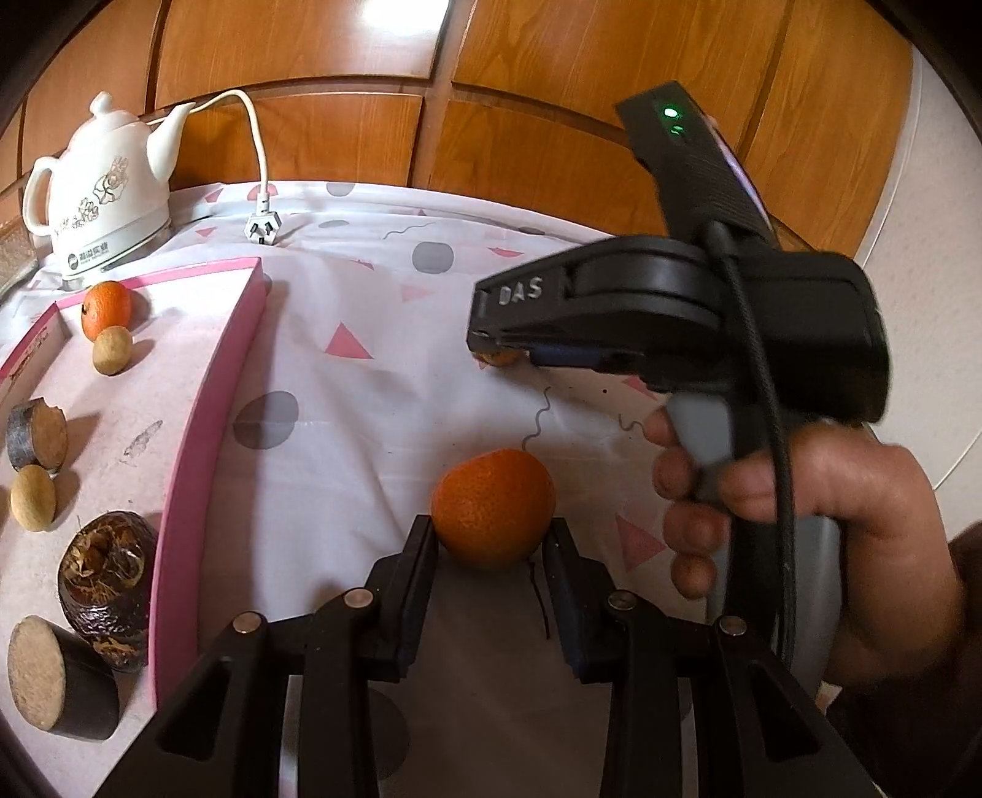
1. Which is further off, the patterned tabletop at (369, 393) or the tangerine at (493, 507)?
patterned tabletop
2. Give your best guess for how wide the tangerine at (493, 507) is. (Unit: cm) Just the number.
3.9
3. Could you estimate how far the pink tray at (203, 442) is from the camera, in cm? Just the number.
10.2
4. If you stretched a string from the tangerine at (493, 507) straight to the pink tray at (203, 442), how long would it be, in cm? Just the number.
10.0
